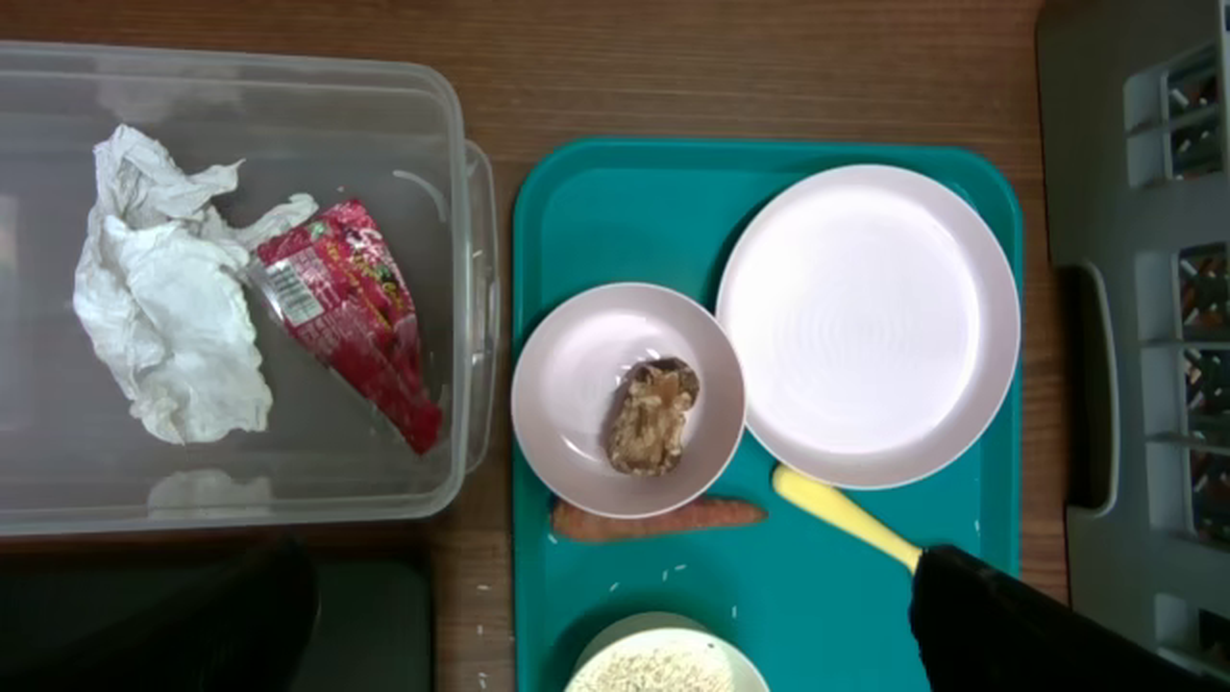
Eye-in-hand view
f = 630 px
Report the depth value at the crumpled white paper. Measure in m. Digits only. Answer: 0.301
How much distance separates the camera from the red-and-silver wrapper? Measure in m. Digits only. Answer: 0.327
Ignore everything else; how wide is the red-and-silver wrapper? Measure in m. Digits only. Answer: 0.054
How long is the red-and-silver wrapper in actual size? Measure in m. Digits only. Answer: 0.131
What distance separates the crumpled white paper at (166, 306) from the red-and-silver wrapper at (346, 316)? Measure in m. Digits only. Answer: 0.082
